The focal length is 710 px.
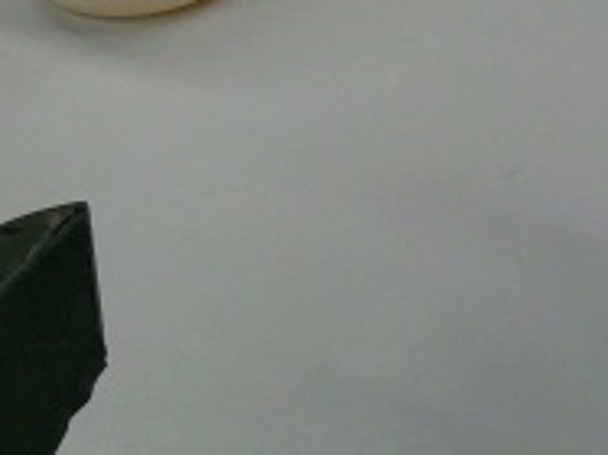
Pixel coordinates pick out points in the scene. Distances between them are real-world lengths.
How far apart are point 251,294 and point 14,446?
0.109 m

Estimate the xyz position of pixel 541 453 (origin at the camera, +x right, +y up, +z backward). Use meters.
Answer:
(0.050, -0.048, -0.149)

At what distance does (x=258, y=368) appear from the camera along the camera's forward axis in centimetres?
17.0

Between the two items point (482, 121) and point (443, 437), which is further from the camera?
point (482, 121)

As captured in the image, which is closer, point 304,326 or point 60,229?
point 60,229

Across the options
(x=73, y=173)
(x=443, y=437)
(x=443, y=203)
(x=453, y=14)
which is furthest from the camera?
(x=453, y=14)

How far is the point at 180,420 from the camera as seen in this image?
16.3cm

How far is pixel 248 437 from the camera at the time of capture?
15.9cm

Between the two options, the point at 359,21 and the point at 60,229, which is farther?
the point at 359,21

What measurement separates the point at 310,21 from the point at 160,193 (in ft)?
0.311

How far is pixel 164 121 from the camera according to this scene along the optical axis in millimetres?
231

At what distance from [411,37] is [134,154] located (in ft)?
0.342

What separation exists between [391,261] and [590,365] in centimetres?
5.4

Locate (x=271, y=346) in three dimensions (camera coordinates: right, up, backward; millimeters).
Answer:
(-7, -28, -173)

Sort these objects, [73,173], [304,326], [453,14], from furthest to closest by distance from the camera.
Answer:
[453,14] → [73,173] → [304,326]

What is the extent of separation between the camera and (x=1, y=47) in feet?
0.882

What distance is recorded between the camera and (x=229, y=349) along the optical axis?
0.174 m

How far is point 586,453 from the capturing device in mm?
148

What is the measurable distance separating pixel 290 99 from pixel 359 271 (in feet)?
0.242

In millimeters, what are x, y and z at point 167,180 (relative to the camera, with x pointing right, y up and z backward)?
(-40, 14, -214)

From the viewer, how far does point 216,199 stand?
0.206 m

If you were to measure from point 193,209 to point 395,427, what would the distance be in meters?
0.086

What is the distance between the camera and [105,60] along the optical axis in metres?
0.256
